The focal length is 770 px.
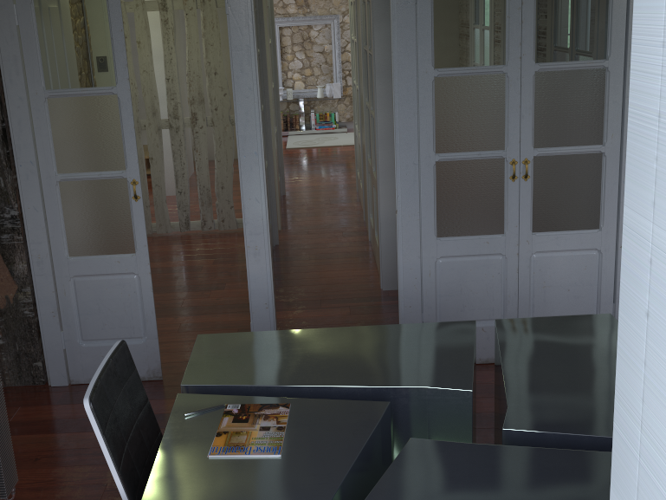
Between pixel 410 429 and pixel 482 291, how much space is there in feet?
5.12

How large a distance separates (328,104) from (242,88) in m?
8.53

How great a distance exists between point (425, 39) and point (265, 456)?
2.27 meters

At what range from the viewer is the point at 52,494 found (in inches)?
130

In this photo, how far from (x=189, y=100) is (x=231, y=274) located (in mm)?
1731

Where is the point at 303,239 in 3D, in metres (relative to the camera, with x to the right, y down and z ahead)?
(-0.26, -0.09, 6.65)

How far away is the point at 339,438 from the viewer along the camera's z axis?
2406mm

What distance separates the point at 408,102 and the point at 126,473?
2292 millimetres

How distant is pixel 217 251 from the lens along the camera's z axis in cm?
643

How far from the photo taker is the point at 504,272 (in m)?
4.14

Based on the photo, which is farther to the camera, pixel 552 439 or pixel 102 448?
pixel 552 439

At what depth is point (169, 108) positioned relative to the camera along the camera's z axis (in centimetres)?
662

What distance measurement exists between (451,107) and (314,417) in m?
1.95

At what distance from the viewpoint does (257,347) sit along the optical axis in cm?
305

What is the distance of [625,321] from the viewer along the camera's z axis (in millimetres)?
1048

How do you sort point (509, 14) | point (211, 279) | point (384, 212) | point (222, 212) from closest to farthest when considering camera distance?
point (509, 14) < point (384, 212) < point (211, 279) < point (222, 212)

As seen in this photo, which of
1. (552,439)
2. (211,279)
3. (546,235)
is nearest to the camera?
(552,439)

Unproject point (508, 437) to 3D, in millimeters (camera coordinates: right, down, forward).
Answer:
(542, 576, 2427)

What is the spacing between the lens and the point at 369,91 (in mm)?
5611

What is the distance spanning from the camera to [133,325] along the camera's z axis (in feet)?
13.7

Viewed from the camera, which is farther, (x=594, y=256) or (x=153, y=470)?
(x=594, y=256)

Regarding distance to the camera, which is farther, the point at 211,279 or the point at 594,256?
the point at 211,279

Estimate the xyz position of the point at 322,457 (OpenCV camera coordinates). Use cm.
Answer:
(-3, 61, 232)
